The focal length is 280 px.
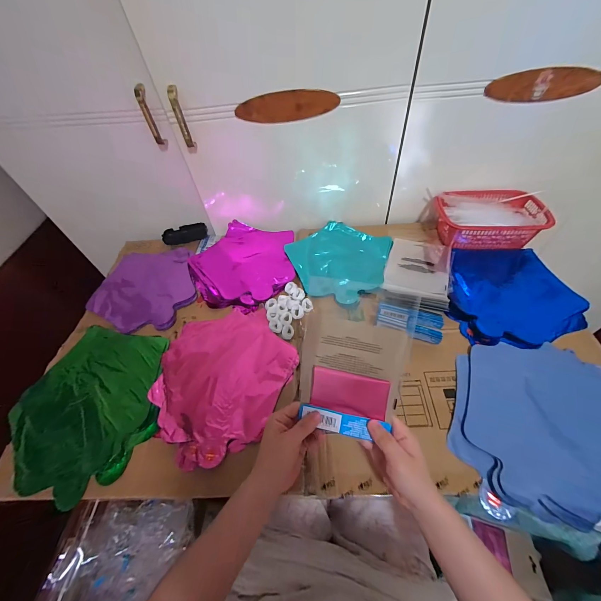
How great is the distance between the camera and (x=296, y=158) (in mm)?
630

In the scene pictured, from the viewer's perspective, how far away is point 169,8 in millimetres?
469

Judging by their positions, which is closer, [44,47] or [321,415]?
[321,415]

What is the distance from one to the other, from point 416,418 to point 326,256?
382 mm

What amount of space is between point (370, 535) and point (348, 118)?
30.24 inches

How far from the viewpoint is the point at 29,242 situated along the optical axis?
2.721 ft

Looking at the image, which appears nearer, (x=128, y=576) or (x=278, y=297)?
(x=278, y=297)

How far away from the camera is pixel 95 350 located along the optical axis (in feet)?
1.775

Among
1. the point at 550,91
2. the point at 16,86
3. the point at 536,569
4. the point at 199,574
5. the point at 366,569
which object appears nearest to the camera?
the point at 199,574

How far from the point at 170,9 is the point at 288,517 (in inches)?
34.19

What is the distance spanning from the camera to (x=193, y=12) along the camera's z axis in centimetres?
49.1

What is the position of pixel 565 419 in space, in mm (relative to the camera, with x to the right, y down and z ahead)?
(396, 178, 424)

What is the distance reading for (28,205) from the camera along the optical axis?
827mm

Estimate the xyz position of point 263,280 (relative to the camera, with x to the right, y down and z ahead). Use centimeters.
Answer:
(-8.3, -4.4, 62.7)

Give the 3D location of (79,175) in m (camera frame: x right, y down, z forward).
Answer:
(-0.714, -0.405, 0.914)

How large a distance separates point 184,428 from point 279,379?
0.534 ft

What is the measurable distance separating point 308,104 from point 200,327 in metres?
0.471

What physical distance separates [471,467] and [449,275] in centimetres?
35.6

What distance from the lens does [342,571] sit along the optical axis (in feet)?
1.462

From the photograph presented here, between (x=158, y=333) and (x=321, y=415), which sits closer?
(x=321, y=415)

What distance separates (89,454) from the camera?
0.434 metres

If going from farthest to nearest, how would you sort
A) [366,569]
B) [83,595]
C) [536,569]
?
1. [83,595]
2. [536,569]
3. [366,569]

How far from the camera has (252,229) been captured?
0.723 m
